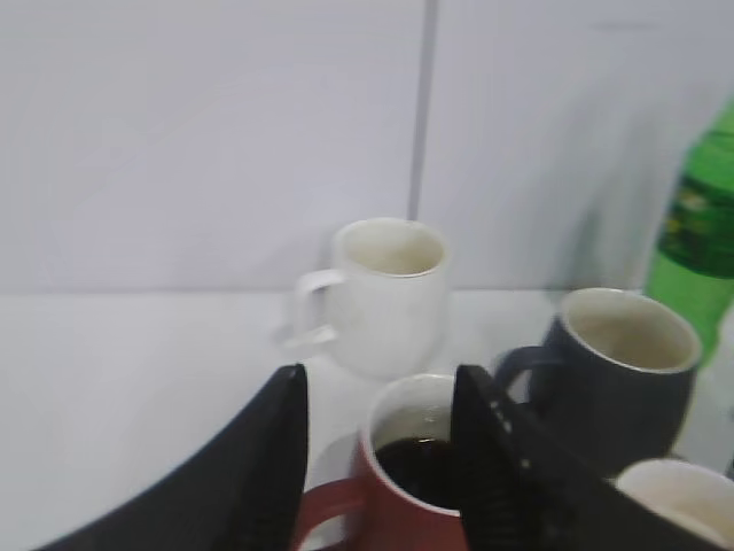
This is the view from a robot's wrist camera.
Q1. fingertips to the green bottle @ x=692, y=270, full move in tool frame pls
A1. Right by 21.0 cm / down by 6.7 cm / forward by 24.9 cm.

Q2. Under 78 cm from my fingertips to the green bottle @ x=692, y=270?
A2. Yes.

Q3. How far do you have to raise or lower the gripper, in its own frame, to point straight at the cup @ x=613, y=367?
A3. Down by 8.8 cm.

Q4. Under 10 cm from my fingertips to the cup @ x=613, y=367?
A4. No.

